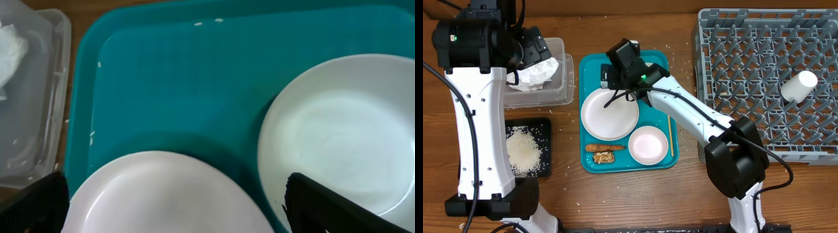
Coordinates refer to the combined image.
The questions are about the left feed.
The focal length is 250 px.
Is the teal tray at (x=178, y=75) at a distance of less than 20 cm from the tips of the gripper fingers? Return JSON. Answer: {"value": true}
